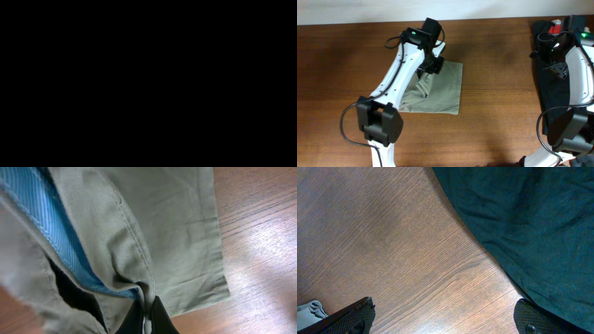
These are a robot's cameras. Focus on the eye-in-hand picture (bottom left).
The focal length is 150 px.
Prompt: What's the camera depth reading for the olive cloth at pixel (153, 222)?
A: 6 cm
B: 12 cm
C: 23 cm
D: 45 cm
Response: C

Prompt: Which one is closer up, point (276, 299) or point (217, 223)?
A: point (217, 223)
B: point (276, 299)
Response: A

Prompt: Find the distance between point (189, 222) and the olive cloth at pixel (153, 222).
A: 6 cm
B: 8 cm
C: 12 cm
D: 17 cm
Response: A

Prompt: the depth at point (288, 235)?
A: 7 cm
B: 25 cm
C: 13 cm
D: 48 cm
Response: B

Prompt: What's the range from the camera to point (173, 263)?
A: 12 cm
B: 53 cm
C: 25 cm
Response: C

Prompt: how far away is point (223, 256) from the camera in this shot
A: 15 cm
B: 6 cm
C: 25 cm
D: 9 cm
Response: C

